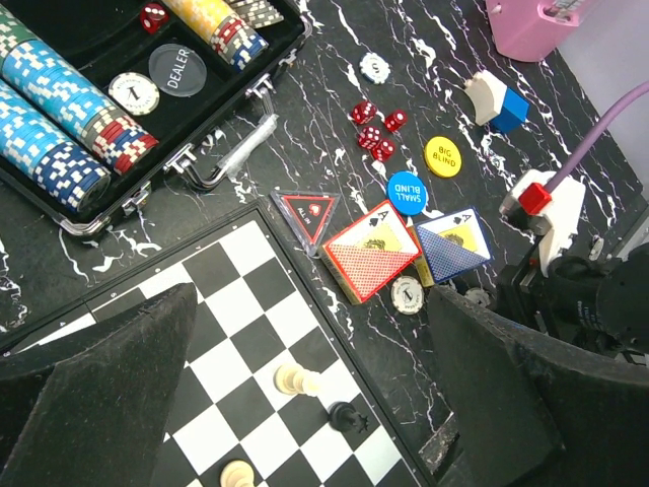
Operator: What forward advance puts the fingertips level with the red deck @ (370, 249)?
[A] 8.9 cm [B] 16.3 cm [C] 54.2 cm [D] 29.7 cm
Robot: [B]
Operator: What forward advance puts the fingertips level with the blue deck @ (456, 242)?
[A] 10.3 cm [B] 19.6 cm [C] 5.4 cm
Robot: [B]
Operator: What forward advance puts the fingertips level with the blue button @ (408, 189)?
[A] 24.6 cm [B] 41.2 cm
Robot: [A]
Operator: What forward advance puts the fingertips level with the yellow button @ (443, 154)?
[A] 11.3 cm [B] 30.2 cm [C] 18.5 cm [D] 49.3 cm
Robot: [B]
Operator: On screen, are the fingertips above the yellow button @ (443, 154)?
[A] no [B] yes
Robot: [A]
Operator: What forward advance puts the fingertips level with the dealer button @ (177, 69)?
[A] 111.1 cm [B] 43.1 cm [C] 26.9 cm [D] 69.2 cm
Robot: [C]
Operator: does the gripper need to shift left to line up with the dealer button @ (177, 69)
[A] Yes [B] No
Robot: [A]
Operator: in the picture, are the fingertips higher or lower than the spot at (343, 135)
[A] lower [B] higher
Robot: [A]
